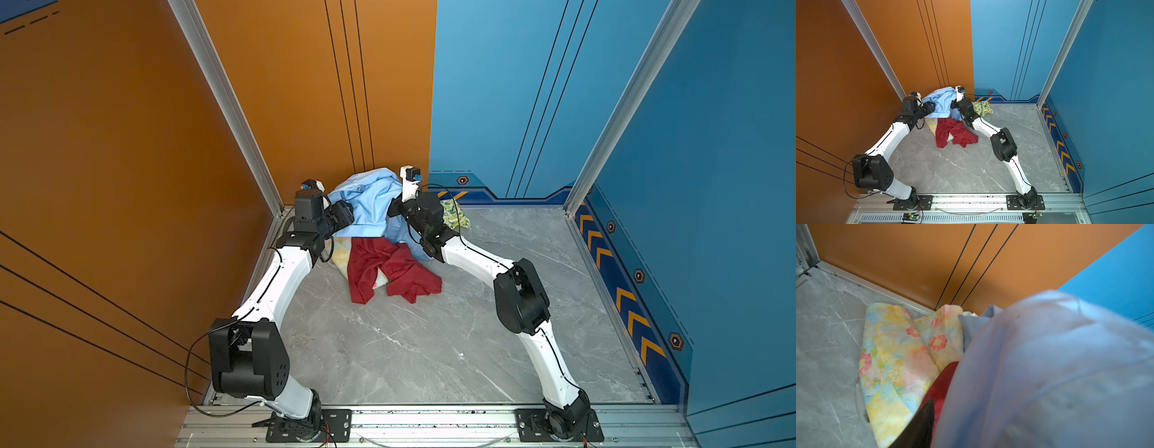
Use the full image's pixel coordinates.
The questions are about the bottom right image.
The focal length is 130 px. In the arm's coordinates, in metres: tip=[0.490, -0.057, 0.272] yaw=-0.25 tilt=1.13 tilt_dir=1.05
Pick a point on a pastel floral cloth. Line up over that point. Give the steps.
Pastel floral cloth: pixel (892, 360)
Where the gripper would land: (910, 419)
Offset right in the image ≈ -0.066 m
Offset up in the image ≈ 0.086 m
Image right, in the arm's axes = (cos(yaw), sin(yaw)) = (cos(-0.25), sin(-0.25)) = (0.969, -0.247)
Image up, in the arm's axes = (-sin(yaw), cos(yaw)) = (0.247, 0.969)
Move = offset right × image right + offset up × image up = -0.066 × (0.969, -0.247) + 0.086 × (0.247, 0.969) = (-0.043, 0.100) m
New position = tip + move = (0.490, -0.057) + (-0.043, 0.100) = (0.447, 0.043) m
Length of the move = √((-0.043)² + 0.100²) = 0.109 m
Lined up already (within 0.02 m)? 0.109 ≥ 0.02, so no
